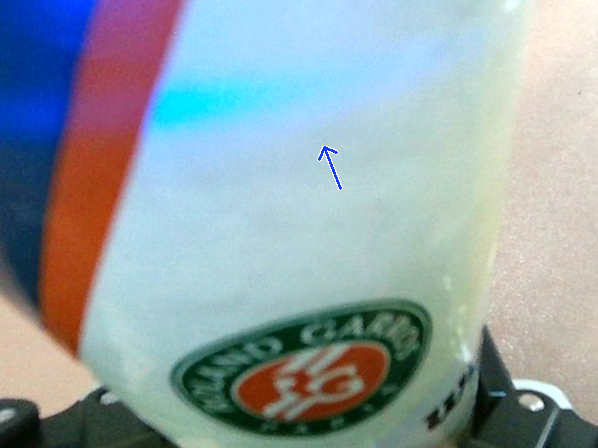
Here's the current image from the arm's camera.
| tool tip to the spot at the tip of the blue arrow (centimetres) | 12.4 |
